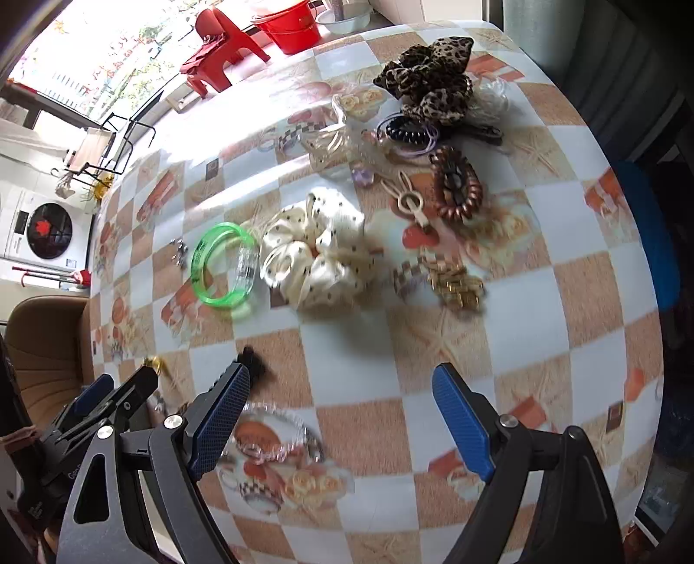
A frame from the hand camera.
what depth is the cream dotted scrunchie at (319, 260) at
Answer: 16.1 cm
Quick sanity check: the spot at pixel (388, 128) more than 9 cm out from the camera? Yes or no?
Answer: yes
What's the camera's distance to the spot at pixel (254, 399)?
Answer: 21.1 cm
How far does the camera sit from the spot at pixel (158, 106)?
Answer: 131.8 cm
